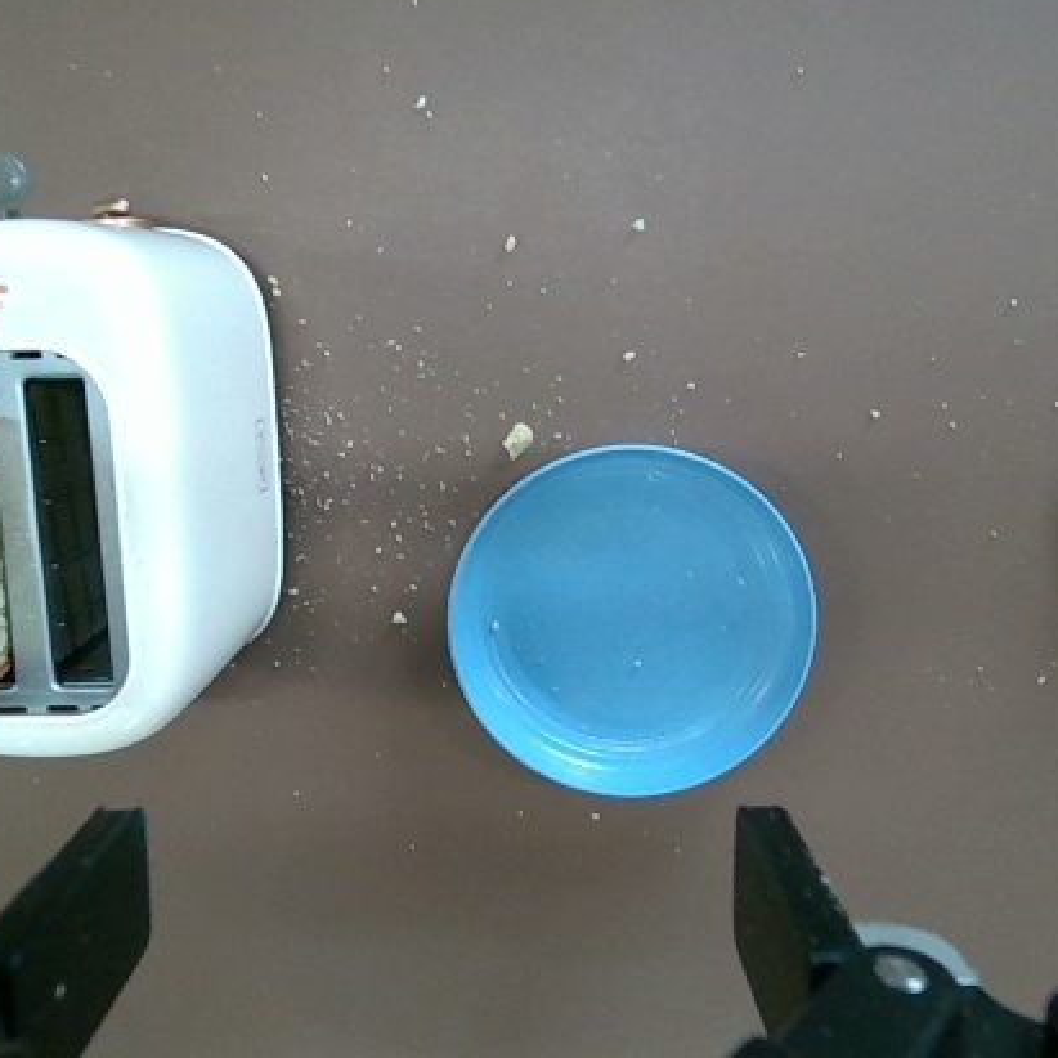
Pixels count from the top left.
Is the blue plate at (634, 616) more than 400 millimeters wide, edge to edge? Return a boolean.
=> False
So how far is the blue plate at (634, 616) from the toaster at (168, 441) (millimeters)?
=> 276 millimeters
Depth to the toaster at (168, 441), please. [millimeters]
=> 397 millimeters
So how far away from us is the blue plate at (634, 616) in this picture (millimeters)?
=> 555 millimeters
